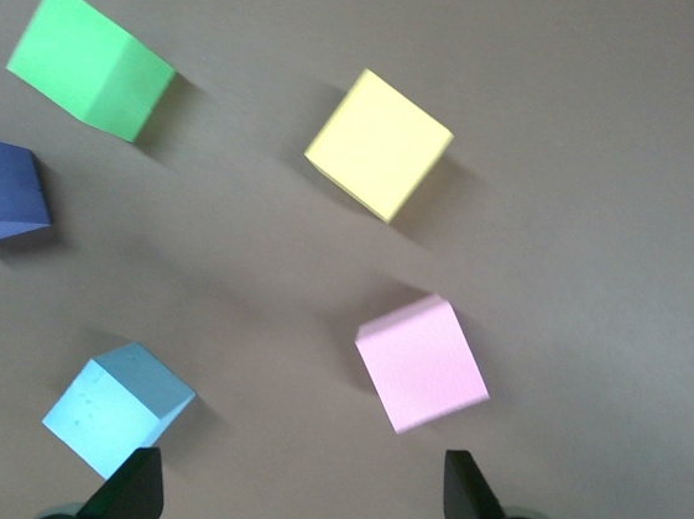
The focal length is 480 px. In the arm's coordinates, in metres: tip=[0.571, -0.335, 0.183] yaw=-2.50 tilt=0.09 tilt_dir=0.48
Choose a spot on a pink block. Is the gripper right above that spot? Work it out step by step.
Pink block: at (422, 362)
Going straight down, the gripper lands at: (343, 361)
Gap right in the image: about 0.052 m
Gap up in the image: about 0.012 m
Image right, in the arm's axes = (cos(yaw), sin(yaw)) = (cos(-2.50), sin(-2.50)) = (-0.801, -0.598)
Image up, in the arm's axes = (-sin(yaw), cos(yaw)) = (0.598, -0.801)
Move = gap right * image right + gap up * image up = 0.052 * (-0.801, -0.598) + 0.012 * (0.598, -0.801) = (-0.034, -0.041) m
New position = tip + move = (0.571, -0.335) + (-0.034, -0.041) = (0.537, -0.376) m
Length of the move = sqrt((-0.034)^2 + (-0.041)^2) = 0.053 m
Lined up (within 0.02 m)? 0.053 >= 0.02, so no
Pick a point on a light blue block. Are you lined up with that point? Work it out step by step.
Light blue block: at (119, 408)
Going straight down, the gripper lands at: (343, 361)
Gap right in the image: about -0.142 m
Gap up in the image: about -0.020 m
Image right, in the arm's axes = (cos(yaw), sin(yaw)) = (cos(-2.50), sin(-2.50)) = (-0.801, -0.598)
Image up, in the arm's axes = (-sin(yaw), cos(yaw)) = (0.598, -0.801)
Move = gap right * image right + gap up * image up = -0.142 * (-0.801, -0.598) + (-0.020) * (0.598, -0.801) = (0.102, 0.101) m
New position = tip + move = (0.571, -0.335) + (0.102, 0.101) = (0.673, -0.234) m
Length of the move = sqrt(0.102^2 + 0.101^2) = 0.144 m
Lined up (within 0.02 m)? 0.144 >= 0.02, so no
